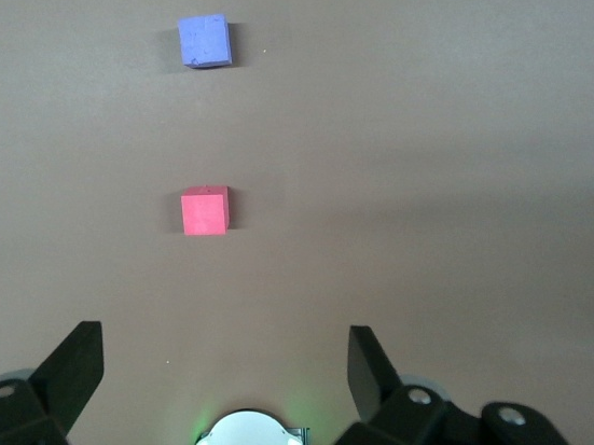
(1) Hey, how wide's the pinkish-red cube located at (205,212) in centimetres?
Solution: 6.8 cm
(2) The pinkish-red cube located at (205,212) to the purple-blue cube located at (205,41), how far in centimetres?
Solution: 23.3 cm
(3) Tell me the distance from the viewpoint to the purple-blue cube located at (205,41). In centimetres, please.
Solution: 55.0 cm
(4) Need depth of the pinkish-red cube located at (205,212) from the camera. In centimetres, please.
Solution: 59.8 cm
